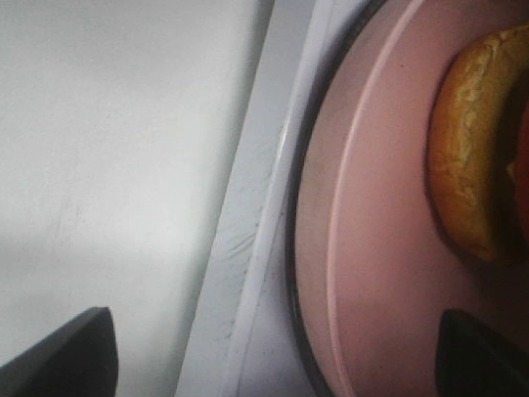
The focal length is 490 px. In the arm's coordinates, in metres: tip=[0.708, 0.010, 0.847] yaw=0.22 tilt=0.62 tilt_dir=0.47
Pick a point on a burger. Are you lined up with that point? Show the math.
Burger: pixel (508, 136)
Spot straight below the gripper: (138, 250)
Error right in the picture: about 0.139 m
Error up in the picture: about 0.045 m
Picture right, in the arm's axes = (cos(yaw), sin(yaw)) = (cos(0.22), sin(0.22)) = (0.976, 0.218)
Picture up, in the arm's axes = (-sin(yaw), cos(yaw)) = (-0.218, 0.976)
Move = error right * picture right + error up * picture up = 0.139 * (0.976, 0.218) + 0.045 * (-0.218, 0.976) = (0.126, 0.074) m
New position = tip + move = (0.708, 0.010) + (0.126, 0.074) = (0.834, 0.084) m
Length of the move = sqrt(0.126^2 + 0.074^2) = 0.146 m
Lined up (within 0.02 m)? 0.146 >= 0.02, so no
